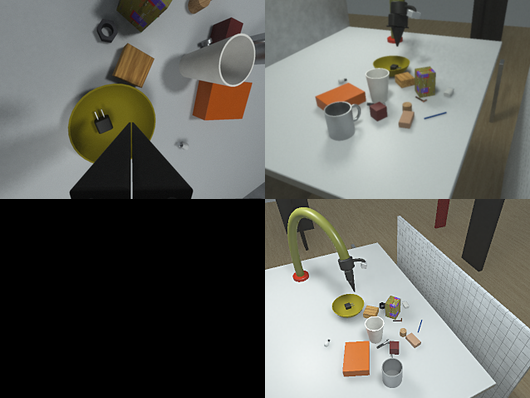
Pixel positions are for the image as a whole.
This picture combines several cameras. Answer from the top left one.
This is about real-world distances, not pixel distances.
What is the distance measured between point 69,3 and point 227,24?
1.048 ft

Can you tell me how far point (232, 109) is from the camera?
12.14 inches

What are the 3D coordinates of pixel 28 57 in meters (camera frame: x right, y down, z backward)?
(-0.173, -0.069, -0.192)

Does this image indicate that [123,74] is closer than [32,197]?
Yes

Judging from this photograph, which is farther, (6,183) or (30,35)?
(6,183)

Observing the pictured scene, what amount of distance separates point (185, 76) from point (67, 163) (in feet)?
1.094

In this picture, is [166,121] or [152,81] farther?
[166,121]

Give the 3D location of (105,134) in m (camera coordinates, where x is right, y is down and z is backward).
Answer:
(-0.060, 0.078, -0.254)

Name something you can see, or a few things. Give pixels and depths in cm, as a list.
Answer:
- plug (103, 123): 22.4 cm
- block (133, 66): 21.3 cm
- nut (108, 25): 20.8 cm
- bulb (183, 145): 31.6 cm
- box (221, 101): 28.9 cm
- cylinder (197, 5): 23.7 cm

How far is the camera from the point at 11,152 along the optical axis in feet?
0.697

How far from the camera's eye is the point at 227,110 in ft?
0.994

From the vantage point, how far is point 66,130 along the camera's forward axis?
0.233m

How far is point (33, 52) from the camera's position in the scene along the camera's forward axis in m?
0.192

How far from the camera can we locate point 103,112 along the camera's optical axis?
24.5 centimetres

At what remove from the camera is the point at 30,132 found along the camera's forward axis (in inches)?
8.46

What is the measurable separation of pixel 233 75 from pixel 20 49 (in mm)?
379

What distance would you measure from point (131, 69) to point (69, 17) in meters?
0.136

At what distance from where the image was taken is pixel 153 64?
259 mm
